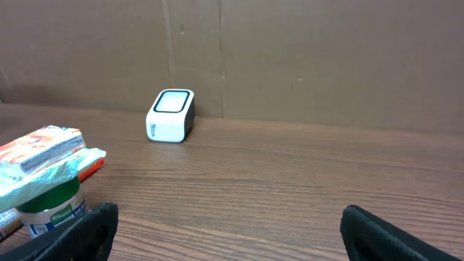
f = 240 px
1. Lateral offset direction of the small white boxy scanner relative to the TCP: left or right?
left
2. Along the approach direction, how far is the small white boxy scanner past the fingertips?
~41.4 centimetres
